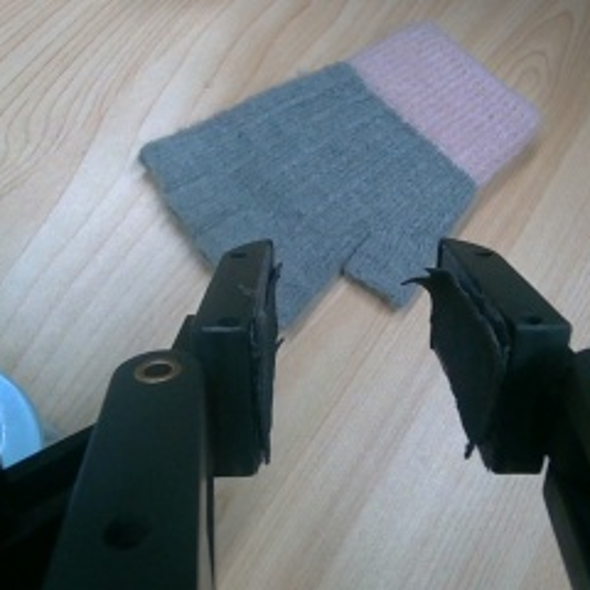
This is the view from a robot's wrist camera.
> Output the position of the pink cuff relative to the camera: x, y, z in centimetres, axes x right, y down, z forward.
[5.6, -10.1, 25.8]
